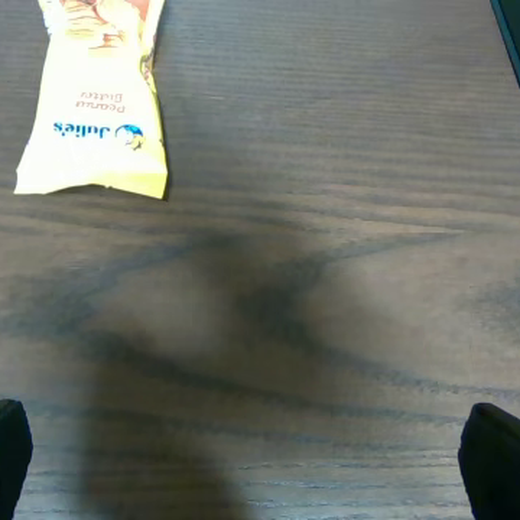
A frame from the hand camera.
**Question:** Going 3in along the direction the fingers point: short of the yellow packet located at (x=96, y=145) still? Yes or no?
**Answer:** Yes

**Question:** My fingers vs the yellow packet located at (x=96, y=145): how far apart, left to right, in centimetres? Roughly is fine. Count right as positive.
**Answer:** -6

